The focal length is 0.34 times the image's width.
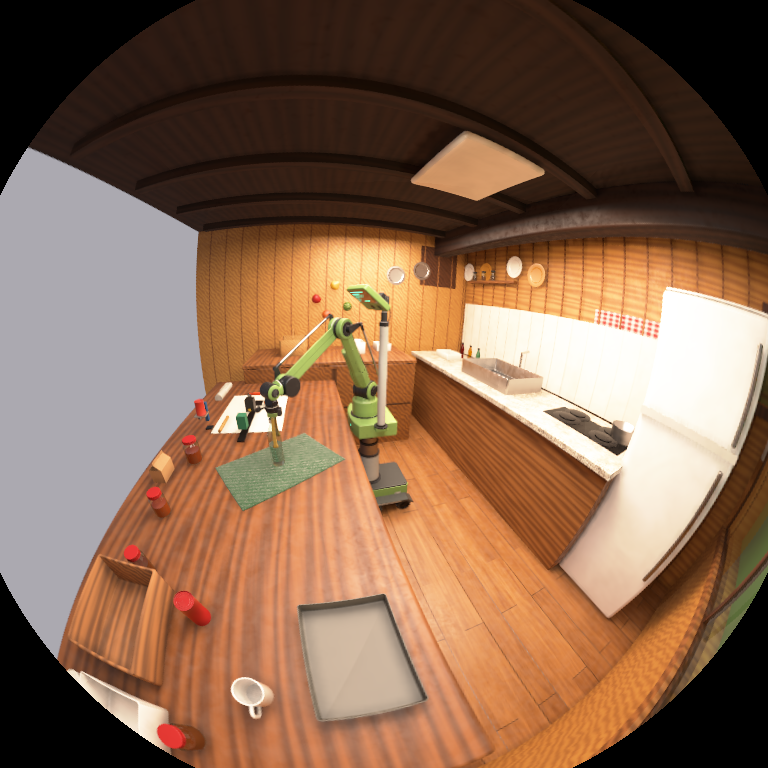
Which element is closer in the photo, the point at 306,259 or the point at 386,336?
the point at 386,336

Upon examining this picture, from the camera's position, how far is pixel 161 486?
2.843 ft

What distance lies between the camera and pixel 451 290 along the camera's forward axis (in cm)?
349.3

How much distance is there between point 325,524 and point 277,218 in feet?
9.728

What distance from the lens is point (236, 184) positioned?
4.445 ft

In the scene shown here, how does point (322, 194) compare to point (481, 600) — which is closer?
point (481, 600)

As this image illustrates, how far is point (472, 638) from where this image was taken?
0.877 m

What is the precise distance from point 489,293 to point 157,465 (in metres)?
3.658

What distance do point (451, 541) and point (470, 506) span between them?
0.447 m

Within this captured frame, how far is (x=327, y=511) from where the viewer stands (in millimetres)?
949

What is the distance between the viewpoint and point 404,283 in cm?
328.1

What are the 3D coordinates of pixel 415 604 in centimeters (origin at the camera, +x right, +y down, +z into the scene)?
(9.5, 66.4, 57.4)

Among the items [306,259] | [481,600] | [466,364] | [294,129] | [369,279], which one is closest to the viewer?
[294,129]

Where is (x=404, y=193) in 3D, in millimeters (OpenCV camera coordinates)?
(178, -1650, 1808)

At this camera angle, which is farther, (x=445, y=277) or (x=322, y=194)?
(x=445, y=277)

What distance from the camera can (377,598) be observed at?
1.894 ft

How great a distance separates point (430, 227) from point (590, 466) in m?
3.030

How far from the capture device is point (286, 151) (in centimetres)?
104.7

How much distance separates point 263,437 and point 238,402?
26.07 inches

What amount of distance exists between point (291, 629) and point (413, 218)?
3330 millimetres

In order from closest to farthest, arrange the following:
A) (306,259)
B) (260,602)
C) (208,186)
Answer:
1. (260,602)
2. (208,186)
3. (306,259)

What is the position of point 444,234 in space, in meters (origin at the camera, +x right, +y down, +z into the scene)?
(0.783, -1.936, 2.893)

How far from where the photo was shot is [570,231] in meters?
1.286
